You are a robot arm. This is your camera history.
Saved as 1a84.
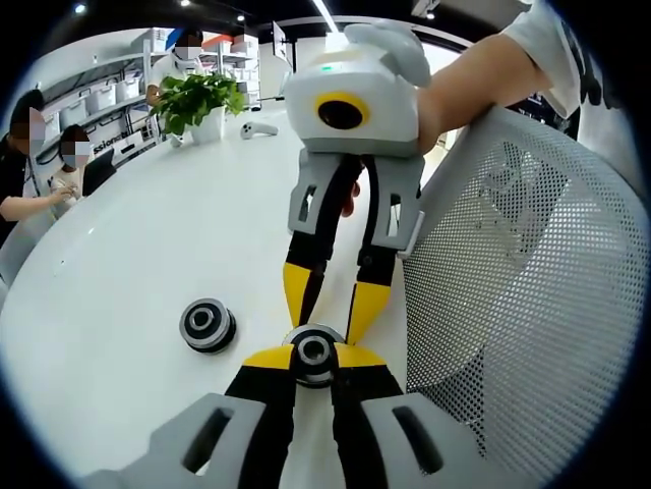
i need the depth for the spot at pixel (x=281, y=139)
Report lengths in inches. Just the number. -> 22.3
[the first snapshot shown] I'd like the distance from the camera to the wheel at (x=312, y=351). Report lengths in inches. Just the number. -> 4.9
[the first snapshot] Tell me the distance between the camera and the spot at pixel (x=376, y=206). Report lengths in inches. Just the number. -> 5.0
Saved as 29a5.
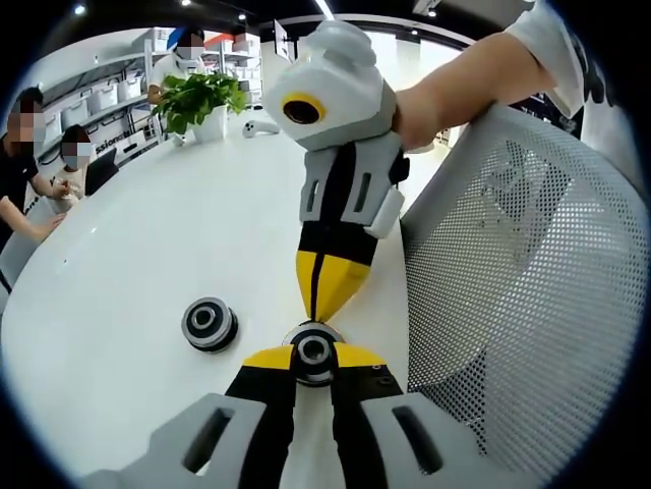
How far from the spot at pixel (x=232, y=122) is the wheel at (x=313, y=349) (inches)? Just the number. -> 46.8
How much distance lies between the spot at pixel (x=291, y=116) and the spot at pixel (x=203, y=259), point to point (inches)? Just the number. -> 6.6
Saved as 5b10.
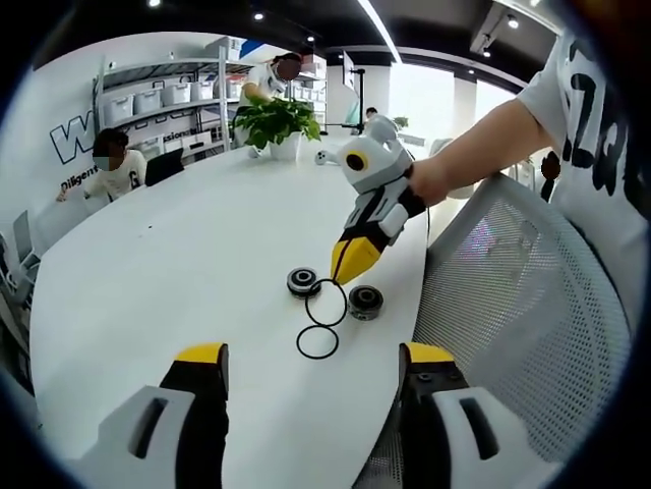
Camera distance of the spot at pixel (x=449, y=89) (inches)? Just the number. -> 132.0
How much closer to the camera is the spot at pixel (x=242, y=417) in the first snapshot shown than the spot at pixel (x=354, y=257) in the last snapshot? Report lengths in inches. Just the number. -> 5.7
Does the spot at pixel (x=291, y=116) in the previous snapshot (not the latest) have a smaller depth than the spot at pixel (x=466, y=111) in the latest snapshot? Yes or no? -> Yes.
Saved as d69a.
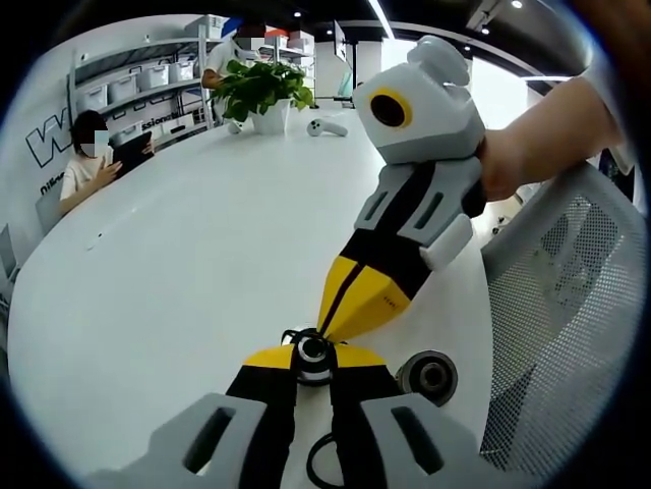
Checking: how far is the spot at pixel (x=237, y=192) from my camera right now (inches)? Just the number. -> 12.7
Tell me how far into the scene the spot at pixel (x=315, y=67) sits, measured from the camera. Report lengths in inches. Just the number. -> 126.8
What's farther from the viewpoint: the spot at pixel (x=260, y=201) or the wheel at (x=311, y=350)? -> spot at pixel (x=260, y=201)
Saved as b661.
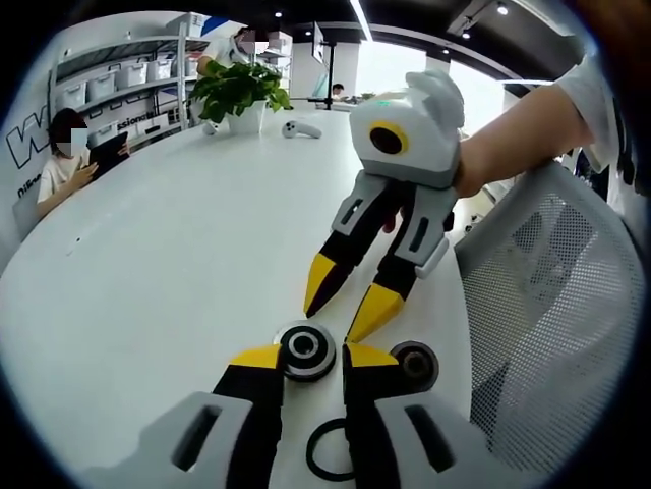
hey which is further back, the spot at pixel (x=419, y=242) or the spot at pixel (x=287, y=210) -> spot at pixel (x=287, y=210)
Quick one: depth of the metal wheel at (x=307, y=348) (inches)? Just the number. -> 5.1
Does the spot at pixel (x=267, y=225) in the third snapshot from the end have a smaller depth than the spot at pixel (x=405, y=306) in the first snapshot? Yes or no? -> No.
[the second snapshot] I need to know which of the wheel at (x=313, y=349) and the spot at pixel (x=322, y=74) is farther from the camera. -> wheel at (x=313, y=349)
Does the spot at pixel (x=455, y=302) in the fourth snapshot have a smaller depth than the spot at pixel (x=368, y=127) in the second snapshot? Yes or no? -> No.
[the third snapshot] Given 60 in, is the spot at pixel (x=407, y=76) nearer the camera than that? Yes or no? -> No.
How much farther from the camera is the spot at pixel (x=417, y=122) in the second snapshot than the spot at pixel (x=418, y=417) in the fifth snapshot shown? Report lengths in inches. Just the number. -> 3.8
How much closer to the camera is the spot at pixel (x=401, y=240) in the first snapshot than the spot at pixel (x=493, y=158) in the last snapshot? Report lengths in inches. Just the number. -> 1.5
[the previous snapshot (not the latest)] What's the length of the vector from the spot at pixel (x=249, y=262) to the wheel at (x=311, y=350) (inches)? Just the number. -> 4.6
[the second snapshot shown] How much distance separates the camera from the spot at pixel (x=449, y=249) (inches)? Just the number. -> 7.4
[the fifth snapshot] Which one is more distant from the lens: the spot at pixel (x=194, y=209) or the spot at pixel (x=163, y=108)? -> spot at pixel (x=163, y=108)
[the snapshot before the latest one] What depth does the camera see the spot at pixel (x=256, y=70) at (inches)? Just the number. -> 20.2
